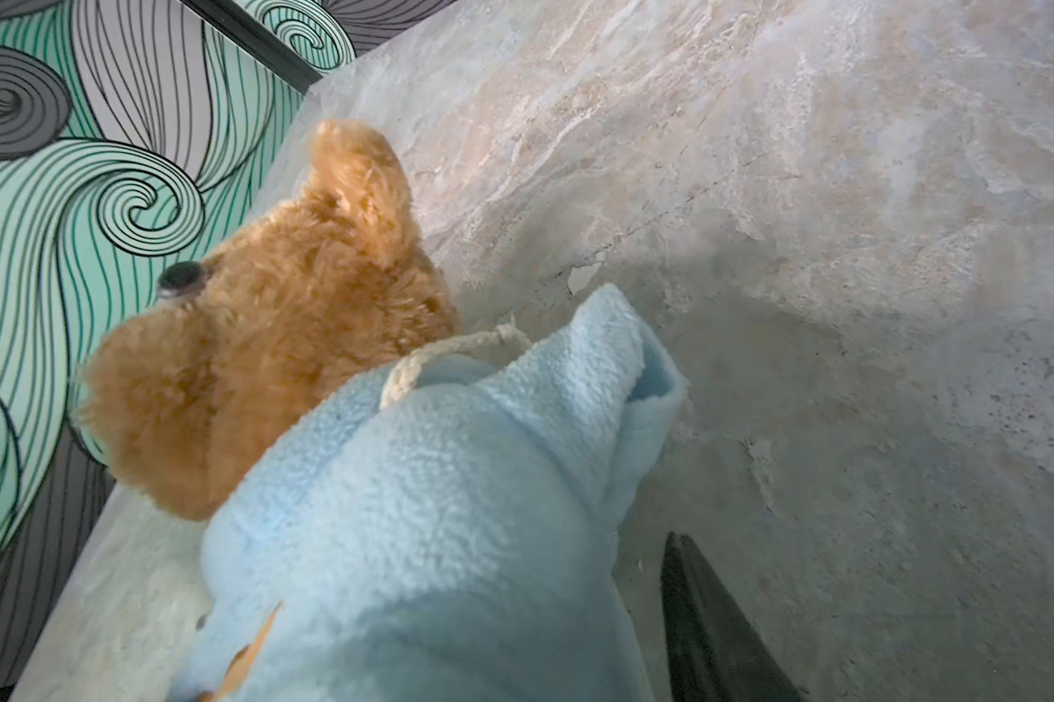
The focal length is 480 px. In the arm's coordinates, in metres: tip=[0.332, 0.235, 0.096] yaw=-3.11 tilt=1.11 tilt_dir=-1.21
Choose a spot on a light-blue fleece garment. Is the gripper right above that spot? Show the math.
Light-blue fleece garment: pixel (422, 522)
Going straight down, the gripper lands at: (714, 579)
Gap right in the image ≈ -0.005 m
Gap up in the image ≈ 0.004 m
Image right, in the arm's axes = (cos(yaw), sin(yaw)) = (cos(-3.11), sin(-3.11)) = (-1.000, -0.032)
Image up, in the arm's axes = (-sin(yaw), cos(yaw)) = (0.032, -1.000)
Move = gap right · image right + gap up · image up = -0.005 · (-1.000, -0.032) + 0.004 · (0.032, -1.000) = (0.005, -0.004) m
New position = tip + move = (0.332, 0.235) + (0.005, -0.004) = (0.337, 0.231) m
Length of the move = √(0.005² + (-0.004)²) = 0.006 m
Lined up (within 0.02 m)? 0.006 < 0.02, so yes
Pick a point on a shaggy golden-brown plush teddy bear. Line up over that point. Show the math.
Shaggy golden-brown plush teddy bear: pixel (317, 297)
Going straight down, the gripper lands at: (714, 579)
Gap right in the image ≈ -0.076 m
Gap up in the image ≈ 0.070 m
Image right, in the arm's axes = (cos(yaw), sin(yaw)) = (cos(-3.11), sin(-3.11)) = (-1.000, -0.032)
Image up, in the arm's axes = (-sin(yaw), cos(yaw)) = (0.032, -1.000)
Move = gap right · image right + gap up · image up = -0.076 · (-1.000, -0.032) + 0.070 · (0.032, -1.000) = (0.078, -0.068) m
New position = tip + move = (0.332, 0.235) + (0.078, -0.068) = (0.410, 0.167) m
Length of the move = √(0.078² + (-0.068)²) = 0.103 m
Lined up to begin with (within 0.02 m)? 0.103 ≥ 0.02, so no
